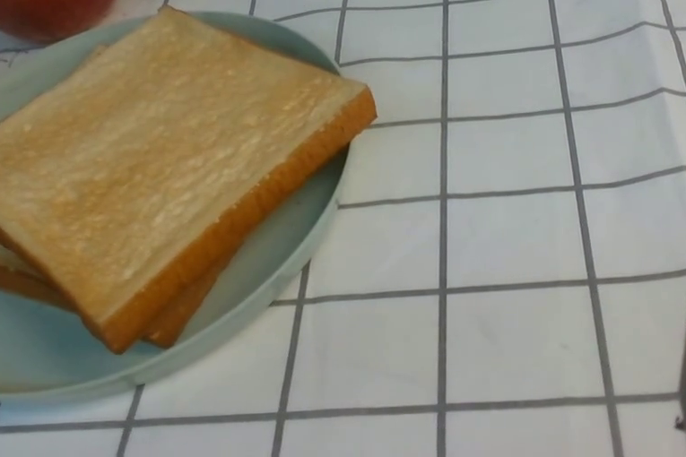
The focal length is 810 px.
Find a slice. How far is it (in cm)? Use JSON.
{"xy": [126, 177], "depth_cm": 26.8}
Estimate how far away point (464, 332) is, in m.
0.250
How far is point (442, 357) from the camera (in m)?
0.246
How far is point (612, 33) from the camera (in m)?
0.337
